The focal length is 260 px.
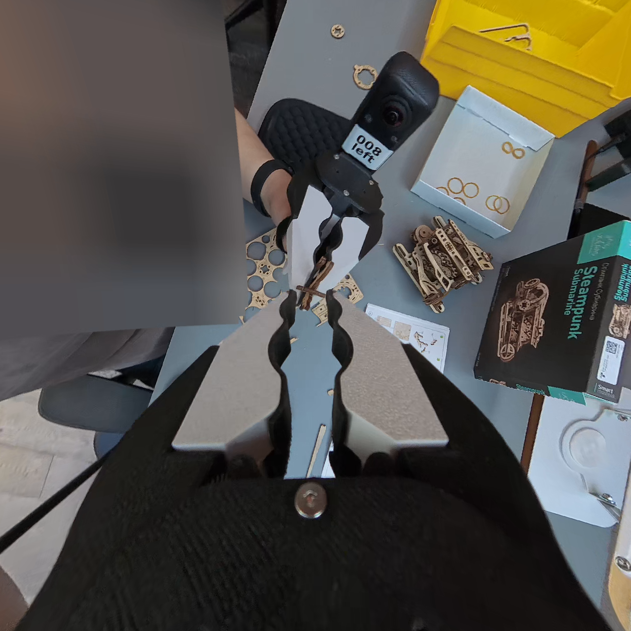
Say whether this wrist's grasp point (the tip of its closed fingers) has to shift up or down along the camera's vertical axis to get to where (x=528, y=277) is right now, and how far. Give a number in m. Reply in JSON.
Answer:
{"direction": "up", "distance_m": 0.040}

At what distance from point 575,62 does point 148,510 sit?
82.0 cm

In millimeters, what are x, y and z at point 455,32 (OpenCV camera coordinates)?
(190, -384, 359)

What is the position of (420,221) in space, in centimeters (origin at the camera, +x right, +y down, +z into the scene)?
(17.5, -15.6, 43.9)

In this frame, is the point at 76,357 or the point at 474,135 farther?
the point at 474,135

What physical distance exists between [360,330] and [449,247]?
1.058ft

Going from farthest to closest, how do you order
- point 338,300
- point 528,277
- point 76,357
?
point 528,277
point 76,357
point 338,300

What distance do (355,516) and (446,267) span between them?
1.257ft

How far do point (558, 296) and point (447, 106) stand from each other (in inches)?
14.51

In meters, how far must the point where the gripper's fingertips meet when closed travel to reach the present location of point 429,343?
0.328

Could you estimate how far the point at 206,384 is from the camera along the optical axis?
8.0 cm

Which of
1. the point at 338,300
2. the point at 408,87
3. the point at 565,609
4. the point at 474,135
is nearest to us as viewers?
the point at 565,609

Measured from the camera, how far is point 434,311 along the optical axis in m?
0.423

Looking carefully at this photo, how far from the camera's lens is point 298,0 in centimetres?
44.4

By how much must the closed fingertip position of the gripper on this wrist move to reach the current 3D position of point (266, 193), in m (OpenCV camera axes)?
(-0.056, -0.130, 0.158)

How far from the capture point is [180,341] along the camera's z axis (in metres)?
0.394

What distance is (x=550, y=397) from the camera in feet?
1.418

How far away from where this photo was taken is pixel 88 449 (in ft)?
3.375

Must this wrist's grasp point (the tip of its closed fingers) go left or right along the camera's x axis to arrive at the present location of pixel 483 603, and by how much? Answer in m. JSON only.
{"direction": "right", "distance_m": 0.026}

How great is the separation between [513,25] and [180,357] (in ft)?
2.608

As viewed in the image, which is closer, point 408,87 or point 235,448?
point 235,448

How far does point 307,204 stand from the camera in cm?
20.6

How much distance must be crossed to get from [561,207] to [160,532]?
0.656 metres

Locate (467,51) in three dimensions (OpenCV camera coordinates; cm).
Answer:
(21.7, -37.6, 37.7)

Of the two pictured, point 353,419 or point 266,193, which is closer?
point 353,419

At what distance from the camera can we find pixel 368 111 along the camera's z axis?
0.656 ft

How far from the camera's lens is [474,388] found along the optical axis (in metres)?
0.427
